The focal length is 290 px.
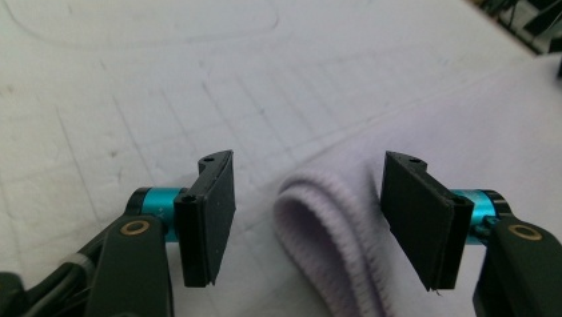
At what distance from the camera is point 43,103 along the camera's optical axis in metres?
0.107

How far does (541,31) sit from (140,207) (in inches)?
134.95

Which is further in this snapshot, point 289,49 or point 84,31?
point 289,49

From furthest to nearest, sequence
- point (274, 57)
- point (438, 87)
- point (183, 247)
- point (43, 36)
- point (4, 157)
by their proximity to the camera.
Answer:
1. point (438, 87)
2. point (274, 57)
3. point (43, 36)
4. point (4, 157)
5. point (183, 247)

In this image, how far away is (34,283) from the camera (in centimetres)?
7.8

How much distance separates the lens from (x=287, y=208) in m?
0.092

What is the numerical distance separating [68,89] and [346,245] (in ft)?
0.392

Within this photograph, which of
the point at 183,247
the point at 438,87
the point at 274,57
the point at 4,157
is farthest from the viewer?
the point at 438,87

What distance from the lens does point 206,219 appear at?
0.218ft

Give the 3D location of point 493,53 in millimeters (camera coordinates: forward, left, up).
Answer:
(314, -232, 114)

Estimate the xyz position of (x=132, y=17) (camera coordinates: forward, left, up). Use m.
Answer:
(0.148, 0.076, 0.073)

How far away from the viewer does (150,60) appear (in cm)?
13.7

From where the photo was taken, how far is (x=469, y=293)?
0.111 metres

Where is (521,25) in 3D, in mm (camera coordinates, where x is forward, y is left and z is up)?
(2444, -2038, 1127)

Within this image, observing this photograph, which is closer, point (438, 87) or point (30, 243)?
point (30, 243)

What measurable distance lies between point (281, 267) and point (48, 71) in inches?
4.70

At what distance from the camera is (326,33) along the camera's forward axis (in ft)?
0.684

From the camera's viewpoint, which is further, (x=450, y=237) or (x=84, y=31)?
(x=84, y=31)

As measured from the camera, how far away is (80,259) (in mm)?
62

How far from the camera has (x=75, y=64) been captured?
0.121 metres

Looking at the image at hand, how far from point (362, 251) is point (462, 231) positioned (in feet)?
0.095

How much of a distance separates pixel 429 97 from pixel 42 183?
22.4 cm

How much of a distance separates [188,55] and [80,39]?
47 millimetres
